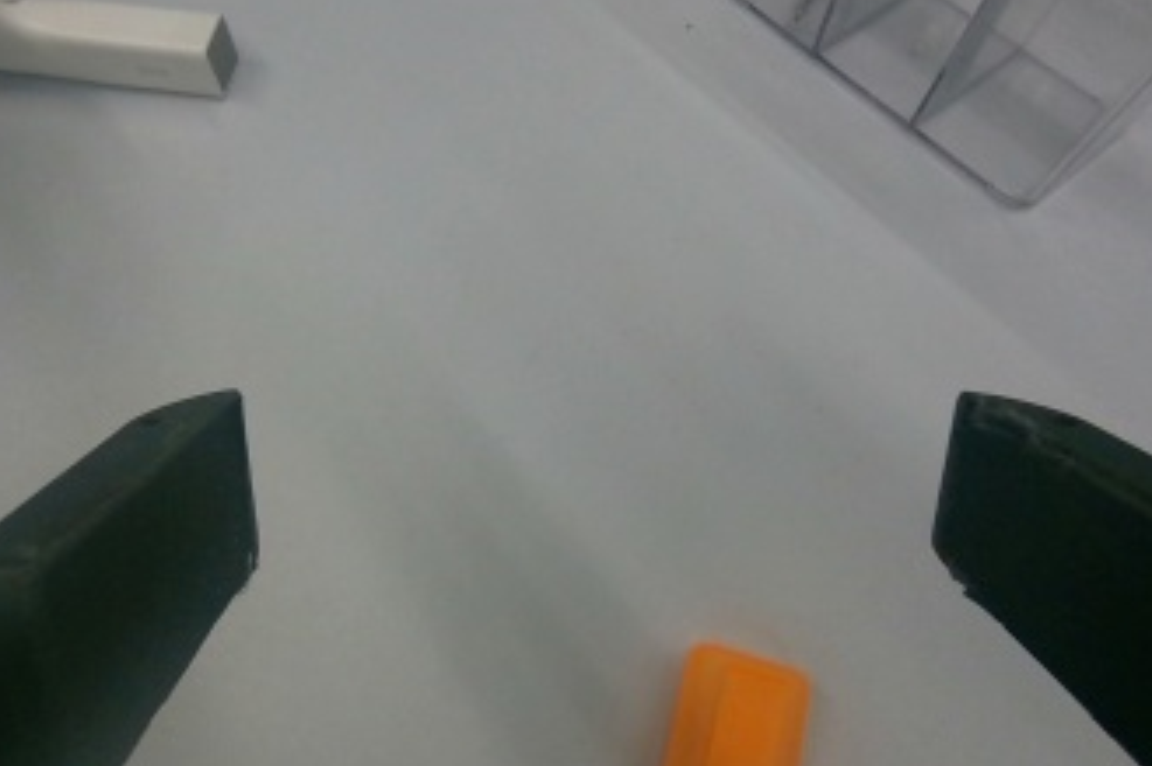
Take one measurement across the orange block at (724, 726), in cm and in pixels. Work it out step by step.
True size ≈ 2.6 cm
Edges: (671, 717), (802, 739)
Apparent size = √((802 − 671)² + (739 − 717)²) = 133 px
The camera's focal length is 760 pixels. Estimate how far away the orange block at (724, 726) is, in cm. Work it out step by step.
Depth = focal length × true size ÷ apparent size = 760 × 2.6 ÷ 133 = 14.9 cm
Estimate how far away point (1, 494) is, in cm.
19.6
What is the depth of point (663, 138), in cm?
24.3
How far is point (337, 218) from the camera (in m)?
0.231
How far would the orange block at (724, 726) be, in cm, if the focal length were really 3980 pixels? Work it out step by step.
Depth = focal length × true size ÷ apparent size = 3980 × 2.6 ÷ 133 = 77.8 cm
